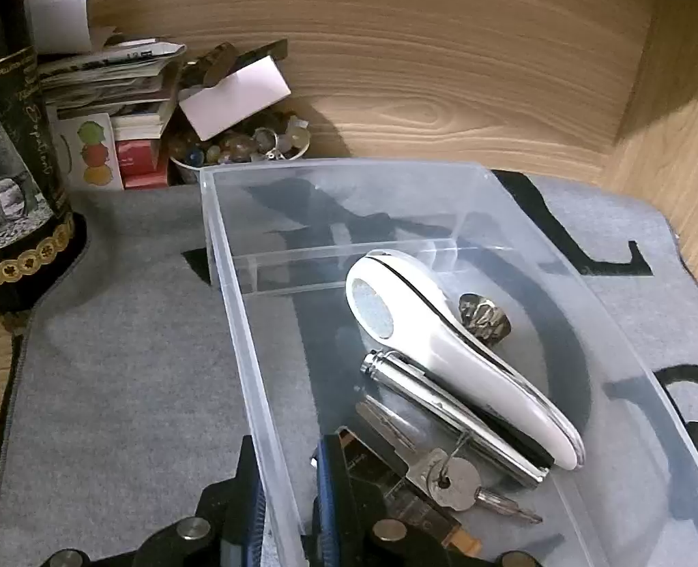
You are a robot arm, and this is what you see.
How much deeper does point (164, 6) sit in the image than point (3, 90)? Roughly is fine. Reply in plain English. Something like 14 centimeters.
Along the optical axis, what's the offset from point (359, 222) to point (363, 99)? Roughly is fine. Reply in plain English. Roughly 13 centimeters farther from the camera.
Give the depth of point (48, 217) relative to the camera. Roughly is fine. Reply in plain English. I'd say 17 centimeters.
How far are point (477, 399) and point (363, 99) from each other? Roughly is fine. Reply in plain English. Estimated: 30 centimeters.
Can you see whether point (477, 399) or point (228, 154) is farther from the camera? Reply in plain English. I think point (228, 154).
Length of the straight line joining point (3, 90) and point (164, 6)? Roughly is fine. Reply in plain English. It's about 20 centimeters.
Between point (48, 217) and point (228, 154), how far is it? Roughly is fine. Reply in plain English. It comes to 14 centimeters.
